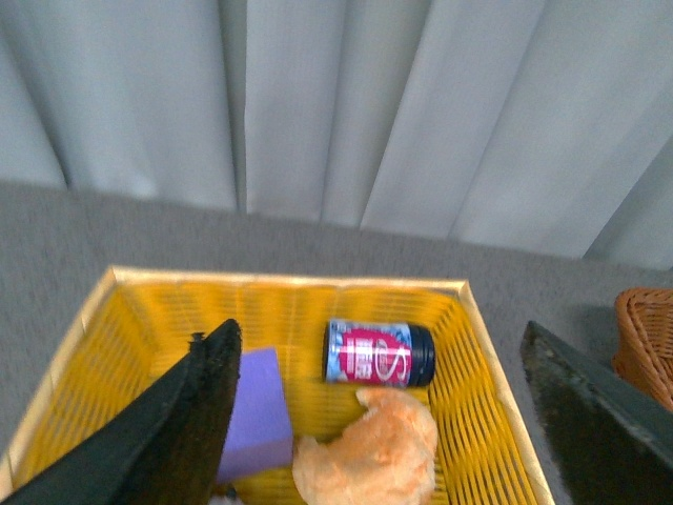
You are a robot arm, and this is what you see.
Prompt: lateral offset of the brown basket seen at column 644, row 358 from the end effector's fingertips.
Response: right: 223 mm

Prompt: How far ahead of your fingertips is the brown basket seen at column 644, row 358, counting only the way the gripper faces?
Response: 155 mm

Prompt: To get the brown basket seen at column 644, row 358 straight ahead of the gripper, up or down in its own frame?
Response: down

